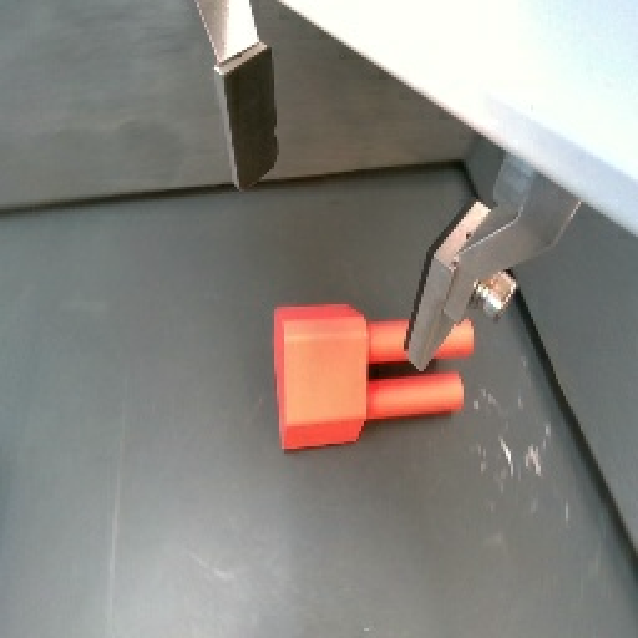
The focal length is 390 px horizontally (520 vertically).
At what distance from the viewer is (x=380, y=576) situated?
0.608 ft

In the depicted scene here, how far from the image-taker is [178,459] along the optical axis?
20.5cm

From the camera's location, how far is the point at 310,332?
181 millimetres

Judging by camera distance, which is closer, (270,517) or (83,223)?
(270,517)

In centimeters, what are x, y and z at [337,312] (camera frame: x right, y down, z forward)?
(1.3, -0.2, 19.7)

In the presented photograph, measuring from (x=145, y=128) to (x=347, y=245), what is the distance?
6.11 inches

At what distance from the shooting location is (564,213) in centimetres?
8.4

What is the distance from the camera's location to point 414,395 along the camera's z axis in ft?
0.679

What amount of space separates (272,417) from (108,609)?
0.331 ft

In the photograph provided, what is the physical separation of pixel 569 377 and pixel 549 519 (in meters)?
0.062

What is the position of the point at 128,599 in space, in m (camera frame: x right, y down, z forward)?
(-0.084, 0.097, 0.177)

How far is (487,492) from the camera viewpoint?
20.5cm

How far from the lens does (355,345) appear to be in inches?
7.28

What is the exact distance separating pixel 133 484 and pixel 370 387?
0.128 m

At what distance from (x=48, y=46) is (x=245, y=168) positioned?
201 millimetres

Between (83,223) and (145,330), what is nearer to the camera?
(145,330)

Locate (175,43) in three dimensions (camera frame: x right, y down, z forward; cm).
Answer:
(-9.3, -14.1, 26.3)

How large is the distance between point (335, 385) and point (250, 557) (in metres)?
0.075

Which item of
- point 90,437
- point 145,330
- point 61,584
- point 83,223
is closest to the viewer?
point 61,584

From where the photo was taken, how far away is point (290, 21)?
0.885 feet

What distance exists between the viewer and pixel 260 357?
0.234m

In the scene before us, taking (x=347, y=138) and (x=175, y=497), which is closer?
(x=175, y=497)

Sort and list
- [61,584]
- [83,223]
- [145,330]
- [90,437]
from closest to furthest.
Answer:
[61,584], [90,437], [145,330], [83,223]
